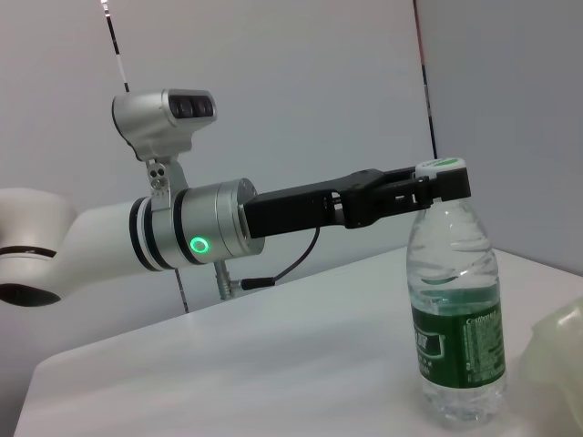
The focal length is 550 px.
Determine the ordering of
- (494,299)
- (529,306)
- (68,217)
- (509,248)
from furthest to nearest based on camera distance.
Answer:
(509,248) → (529,306) → (68,217) → (494,299)

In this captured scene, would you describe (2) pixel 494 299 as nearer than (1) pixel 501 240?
Yes

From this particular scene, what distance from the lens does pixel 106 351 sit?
2.227 feet

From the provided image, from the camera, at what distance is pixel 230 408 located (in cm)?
49.7

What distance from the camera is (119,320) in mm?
742

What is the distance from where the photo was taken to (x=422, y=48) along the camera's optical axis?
0.787 meters

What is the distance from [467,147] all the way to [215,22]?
372mm

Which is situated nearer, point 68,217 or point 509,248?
point 68,217

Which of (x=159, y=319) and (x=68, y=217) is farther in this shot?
(x=159, y=319)

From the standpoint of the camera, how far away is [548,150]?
2.040 ft

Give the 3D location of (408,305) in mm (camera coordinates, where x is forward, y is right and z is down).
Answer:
(636, 128, 98)

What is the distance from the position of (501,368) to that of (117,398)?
37.2cm

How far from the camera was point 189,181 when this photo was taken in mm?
741

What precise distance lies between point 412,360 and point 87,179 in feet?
1.478

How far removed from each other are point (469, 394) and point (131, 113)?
30.7 centimetres

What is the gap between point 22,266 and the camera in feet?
1.400

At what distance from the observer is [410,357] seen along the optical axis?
1.715ft

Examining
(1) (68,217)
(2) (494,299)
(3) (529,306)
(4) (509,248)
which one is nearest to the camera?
(2) (494,299)

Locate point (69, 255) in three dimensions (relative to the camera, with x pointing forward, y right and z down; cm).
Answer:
(42.9, -17.6, 2.7)

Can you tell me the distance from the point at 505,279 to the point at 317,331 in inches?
9.15

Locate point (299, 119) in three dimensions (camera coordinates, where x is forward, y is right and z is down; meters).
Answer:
(0.763, 0.002, -0.139)

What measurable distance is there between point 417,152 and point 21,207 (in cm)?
55.8

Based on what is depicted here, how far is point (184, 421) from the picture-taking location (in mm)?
491
